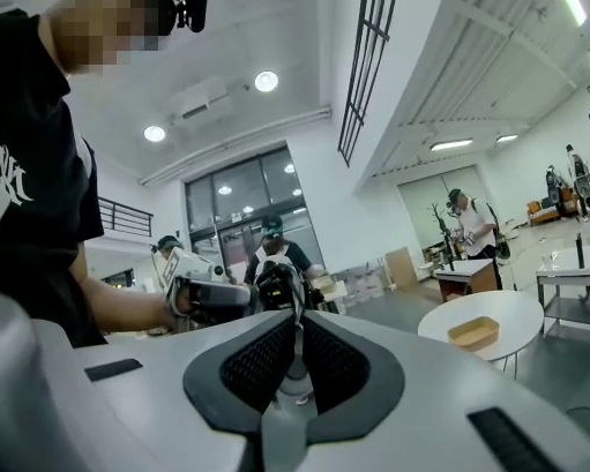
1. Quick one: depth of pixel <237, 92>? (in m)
3.60 metres
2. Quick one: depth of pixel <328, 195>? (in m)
4.29 metres
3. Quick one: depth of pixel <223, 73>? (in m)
2.99 metres
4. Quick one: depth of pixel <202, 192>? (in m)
5.09 metres
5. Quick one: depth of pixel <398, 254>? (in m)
3.87 metres
